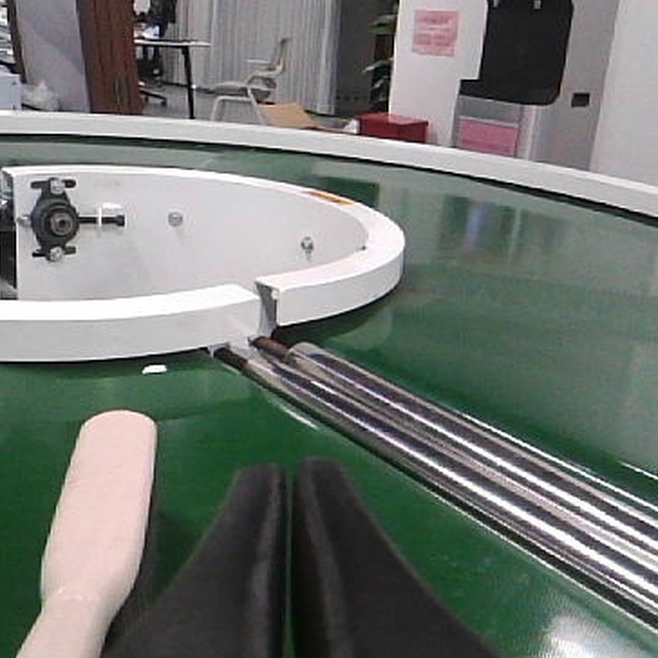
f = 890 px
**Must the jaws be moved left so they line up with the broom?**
Yes.

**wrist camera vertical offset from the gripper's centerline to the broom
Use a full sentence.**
In the eye-in-hand camera, the up/down gap between the gripper's aim and the broom is 13.6 cm down.

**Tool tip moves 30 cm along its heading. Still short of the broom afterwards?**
No.

